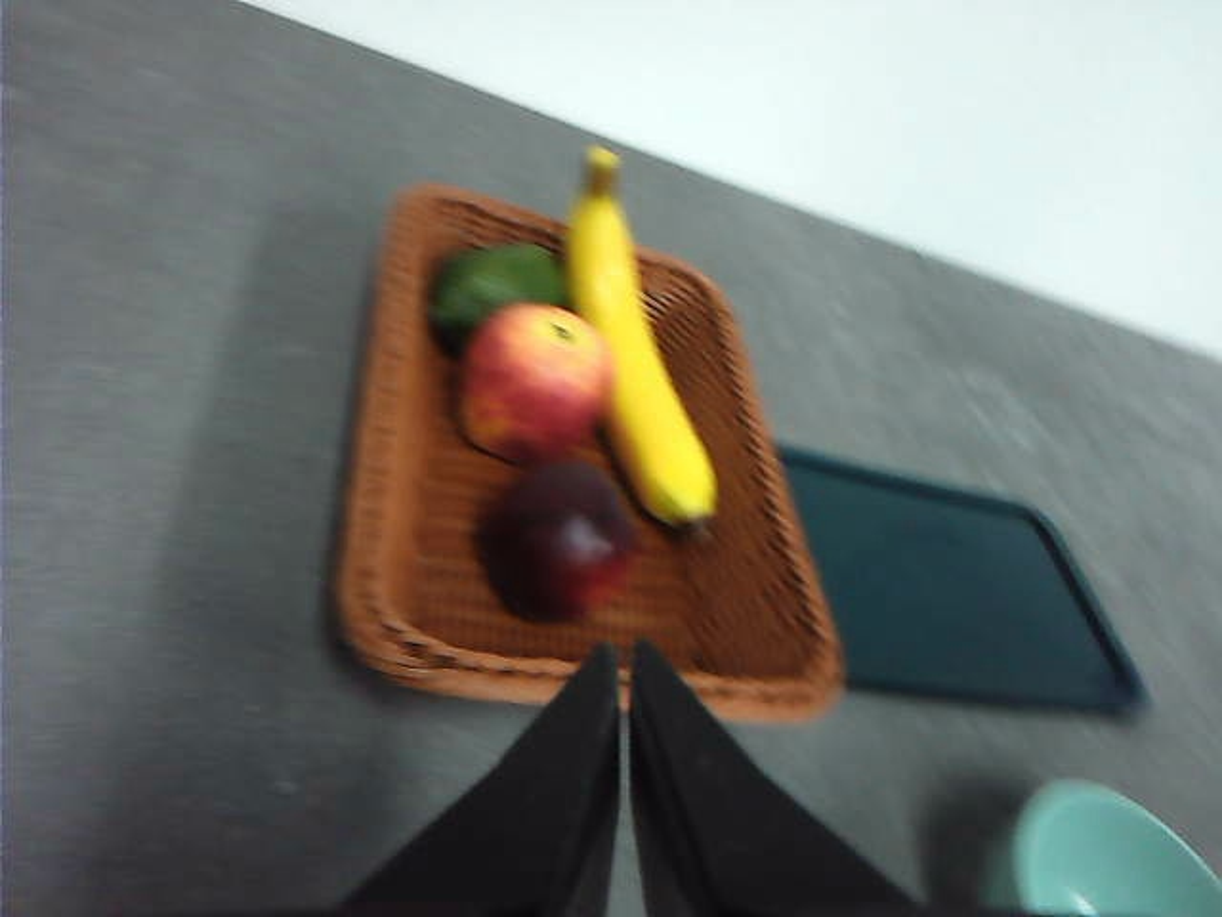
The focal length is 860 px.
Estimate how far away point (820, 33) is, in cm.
69.6
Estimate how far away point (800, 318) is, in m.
0.667
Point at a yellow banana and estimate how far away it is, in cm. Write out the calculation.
Position in the image: (659, 449)
Edge pixels: (582, 194), (683, 525)
Size in pixels = sqrt((683 - 582)^2 + (525 - 194)^2) = 346 px
Real size ≈ 18.0 cm
Depth = focal length * real size / size in pixels = 860 * 18.0 / 346 = 44.7 cm
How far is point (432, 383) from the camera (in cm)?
42.2
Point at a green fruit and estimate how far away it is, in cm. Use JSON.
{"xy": [482, 281], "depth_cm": 41.9}
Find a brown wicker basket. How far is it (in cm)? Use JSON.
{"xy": [732, 606], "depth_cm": 38.7}
